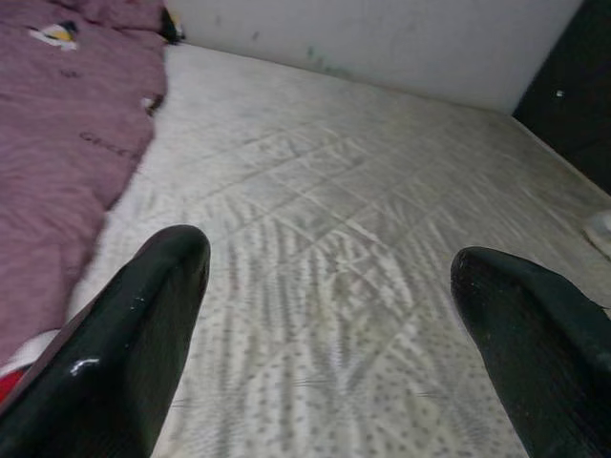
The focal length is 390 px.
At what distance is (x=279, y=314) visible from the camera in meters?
0.503

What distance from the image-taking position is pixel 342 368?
46.6 centimetres

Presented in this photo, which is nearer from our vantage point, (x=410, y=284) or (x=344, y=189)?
(x=410, y=284)

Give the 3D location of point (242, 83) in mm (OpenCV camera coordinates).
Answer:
(-174, -395, 1054)

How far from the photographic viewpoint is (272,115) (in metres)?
0.948

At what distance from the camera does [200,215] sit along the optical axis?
609 millimetres

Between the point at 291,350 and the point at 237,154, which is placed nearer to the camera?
the point at 291,350

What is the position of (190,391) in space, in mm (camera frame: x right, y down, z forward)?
(-120, 170, 400)

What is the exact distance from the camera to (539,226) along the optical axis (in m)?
0.891

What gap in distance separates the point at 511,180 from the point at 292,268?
2.544 ft

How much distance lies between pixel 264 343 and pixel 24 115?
565 mm

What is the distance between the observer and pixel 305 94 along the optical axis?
111.6 centimetres

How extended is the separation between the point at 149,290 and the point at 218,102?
93.3cm

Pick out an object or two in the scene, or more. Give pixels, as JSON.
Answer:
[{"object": "white wall", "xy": [382, 37]}]

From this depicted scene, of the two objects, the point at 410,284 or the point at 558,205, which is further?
the point at 558,205

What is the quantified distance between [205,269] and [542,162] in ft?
4.533

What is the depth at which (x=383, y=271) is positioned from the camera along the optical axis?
2.038 ft

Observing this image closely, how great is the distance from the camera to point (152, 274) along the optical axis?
0.240ft
